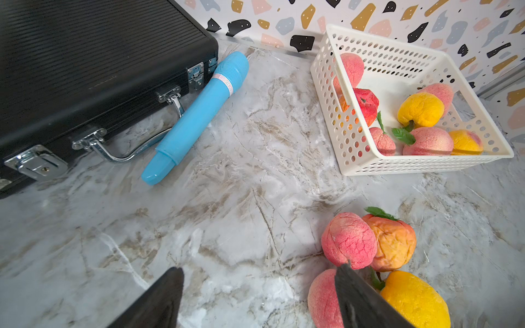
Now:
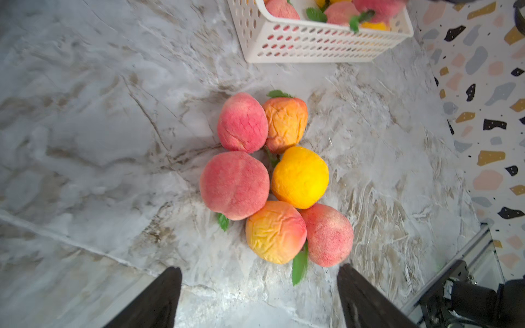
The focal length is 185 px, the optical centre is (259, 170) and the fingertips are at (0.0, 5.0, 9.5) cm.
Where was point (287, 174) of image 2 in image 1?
[401, 306]
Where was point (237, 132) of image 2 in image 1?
[350, 254]
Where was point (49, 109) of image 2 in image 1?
[206, 214]
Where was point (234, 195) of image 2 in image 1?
out of view
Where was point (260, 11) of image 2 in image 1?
[372, 150]
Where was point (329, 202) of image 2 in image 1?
out of view
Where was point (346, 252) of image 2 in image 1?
out of view
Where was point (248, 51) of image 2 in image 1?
[346, 168]
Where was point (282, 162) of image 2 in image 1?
[392, 289]
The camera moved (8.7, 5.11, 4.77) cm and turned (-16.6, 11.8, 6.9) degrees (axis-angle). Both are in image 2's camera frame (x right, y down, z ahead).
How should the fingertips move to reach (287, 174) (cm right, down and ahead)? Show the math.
Same point in image 1: (401, 306)
Lens distortion: small
Corrected for the turn = (401, 306) rotated by (16.6, -11.8, -6.9) degrees = (344, 215)
Shift in x = 344 - 287 = 57 px
Pixels from centre = 344 - 259 = 85 px
Depth = (focal length * move right - pixels from centre * move ahead) / shift = (185 * 8.7 - 85 * 4.77) / 57 = (1609.5 - 405.45) / 57 = 1204.05 / 57 = 21.1 cm
Right of the camera = (x - centre x) * depth / focal length = (287 - 259) * 21.1 / 185 = 3.2 cm
Down from the camera = (y - centre y) * depth / focal length = (174 - 170) * 21.1 / 185 = 0.5 cm
From the fingertips = (right, down, depth) - fingertips = (3.2, 0.5, 21.1) - (0.0, 5.0, 9.5) = (3.2, -4.5, 11.6) cm
Between the fingers? no
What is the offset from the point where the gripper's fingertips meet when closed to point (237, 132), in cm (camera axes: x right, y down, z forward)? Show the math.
Same point in image 1: (350, 254)
Lens distortion: small
Corrected for the turn = (350, 254) rotated by (16.6, -11.8, -6.9) degrees = (307, 184)
Shift in x = 307 - 237 = 70 px
Pixels from centre = 307 - 259 = 48 px
Depth = (focal length * move right - pixels from centre * move ahead) / shift = (185 * 8.7 - 48 * 4.77) / 70 = (1609.5 - 228.96) / 70 = 1380.54 / 70 = 19.7 cm
Right of the camera ≈ -2.4 cm
Down from the camera ≈ -3.8 cm
From the fingertips = (right, down, depth) - fingertips = (-2.4, -3.8, 19.7) - (0.0, 5.0, 9.5) = (-2.4, -8.8, 10.2) cm
Between the fingers? no
